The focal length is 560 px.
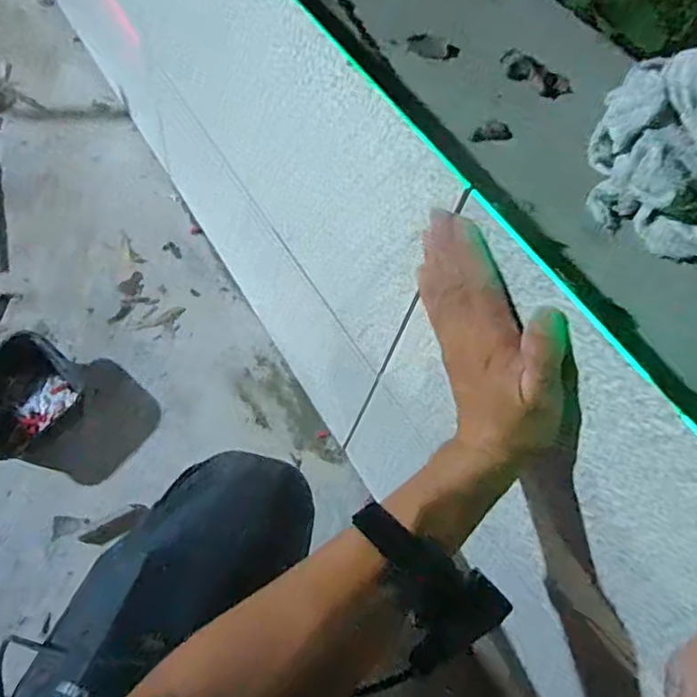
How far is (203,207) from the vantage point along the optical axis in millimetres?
977

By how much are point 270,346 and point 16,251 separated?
472mm

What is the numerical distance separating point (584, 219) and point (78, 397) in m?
0.71

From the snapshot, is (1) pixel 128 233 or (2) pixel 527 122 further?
(1) pixel 128 233

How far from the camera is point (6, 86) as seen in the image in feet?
3.54

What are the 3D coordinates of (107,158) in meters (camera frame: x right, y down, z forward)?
(-0.475, -0.373, 1.050)

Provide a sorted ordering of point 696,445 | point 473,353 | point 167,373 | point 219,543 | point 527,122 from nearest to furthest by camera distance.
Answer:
point 696,445
point 473,353
point 527,122
point 219,543
point 167,373

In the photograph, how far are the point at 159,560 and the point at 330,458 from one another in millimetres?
403

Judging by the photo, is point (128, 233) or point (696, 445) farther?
point (128, 233)

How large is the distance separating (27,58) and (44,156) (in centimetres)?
28.3

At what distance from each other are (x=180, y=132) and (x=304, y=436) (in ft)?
1.92

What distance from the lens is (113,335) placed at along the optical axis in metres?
0.85

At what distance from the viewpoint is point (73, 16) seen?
45.23 inches

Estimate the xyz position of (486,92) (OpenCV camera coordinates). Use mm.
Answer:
(107, -202, 434)

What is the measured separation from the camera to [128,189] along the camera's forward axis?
101.0 centimetres

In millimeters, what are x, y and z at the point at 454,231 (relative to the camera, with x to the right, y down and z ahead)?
(68, -78, 369)

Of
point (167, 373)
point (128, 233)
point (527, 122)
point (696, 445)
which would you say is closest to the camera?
point (696, 445)

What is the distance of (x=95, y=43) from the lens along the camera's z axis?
1.08m

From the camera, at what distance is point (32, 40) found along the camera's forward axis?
3.747 ft

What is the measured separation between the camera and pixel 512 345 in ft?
1.17

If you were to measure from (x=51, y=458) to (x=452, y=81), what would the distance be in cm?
70.9

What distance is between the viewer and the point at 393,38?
1.494ft

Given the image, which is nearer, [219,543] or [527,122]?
[527,122]
